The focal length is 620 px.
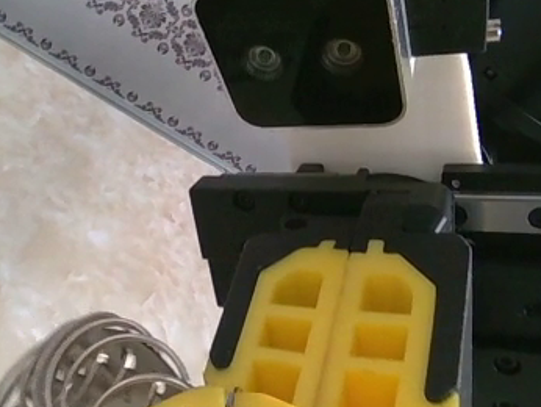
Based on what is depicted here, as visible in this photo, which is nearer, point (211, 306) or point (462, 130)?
point (462, 130)

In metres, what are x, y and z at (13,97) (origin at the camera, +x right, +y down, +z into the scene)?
(-0.246, -0.101, 0.571)

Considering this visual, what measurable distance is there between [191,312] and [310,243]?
1.330 feet

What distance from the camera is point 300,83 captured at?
5.68 inches

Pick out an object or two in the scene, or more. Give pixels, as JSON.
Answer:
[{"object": "bunched keyring", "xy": [88, 365]}]

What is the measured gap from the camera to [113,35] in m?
0.708

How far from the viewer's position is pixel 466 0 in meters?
0.123

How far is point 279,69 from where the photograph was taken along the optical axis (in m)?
0.142

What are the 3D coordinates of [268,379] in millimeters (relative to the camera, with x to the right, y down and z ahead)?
(-1, 35, 124)

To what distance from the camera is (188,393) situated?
8.8 cm

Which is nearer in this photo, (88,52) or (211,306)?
(211,306)

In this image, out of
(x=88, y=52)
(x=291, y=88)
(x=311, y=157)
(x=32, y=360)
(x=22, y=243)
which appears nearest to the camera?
(x=291, y=88)

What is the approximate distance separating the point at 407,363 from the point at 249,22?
0.077 m

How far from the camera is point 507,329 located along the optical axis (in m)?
0.166

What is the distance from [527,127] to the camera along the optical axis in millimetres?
207

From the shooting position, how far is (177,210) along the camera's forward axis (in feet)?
2.007

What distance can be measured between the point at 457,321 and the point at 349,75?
0.188 feet

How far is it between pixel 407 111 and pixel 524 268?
0.161 feet
